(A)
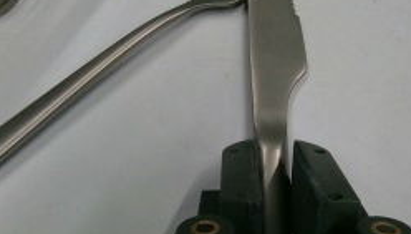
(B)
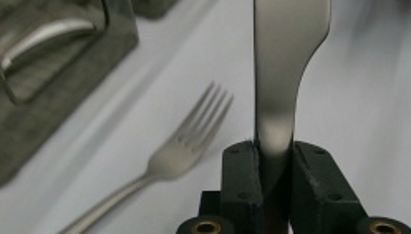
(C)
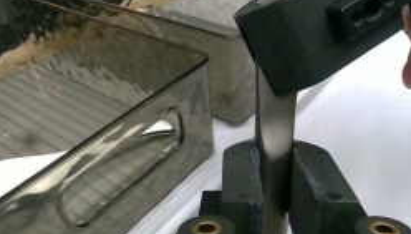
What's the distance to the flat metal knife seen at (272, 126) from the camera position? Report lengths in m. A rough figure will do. 0.09 m.
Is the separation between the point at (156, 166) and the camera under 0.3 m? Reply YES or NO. YES.
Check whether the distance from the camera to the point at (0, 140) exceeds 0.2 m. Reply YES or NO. YES.
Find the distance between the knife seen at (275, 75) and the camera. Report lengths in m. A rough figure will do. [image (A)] 0.11 m.
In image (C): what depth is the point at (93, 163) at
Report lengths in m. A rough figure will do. 0.17 m.
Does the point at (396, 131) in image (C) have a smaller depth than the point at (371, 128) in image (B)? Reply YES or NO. NO.
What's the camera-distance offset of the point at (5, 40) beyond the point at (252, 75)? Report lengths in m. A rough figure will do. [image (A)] 0.03 m.
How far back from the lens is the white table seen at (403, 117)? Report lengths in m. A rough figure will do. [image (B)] 0.22 m.
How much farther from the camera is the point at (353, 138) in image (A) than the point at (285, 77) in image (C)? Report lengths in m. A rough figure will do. 0.02 m.
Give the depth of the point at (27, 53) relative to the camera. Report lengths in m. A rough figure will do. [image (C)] 0.39 m.
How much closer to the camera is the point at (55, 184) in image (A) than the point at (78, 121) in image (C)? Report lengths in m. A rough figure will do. 0.19 m.
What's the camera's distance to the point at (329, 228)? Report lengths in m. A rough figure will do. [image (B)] 0.07 m.
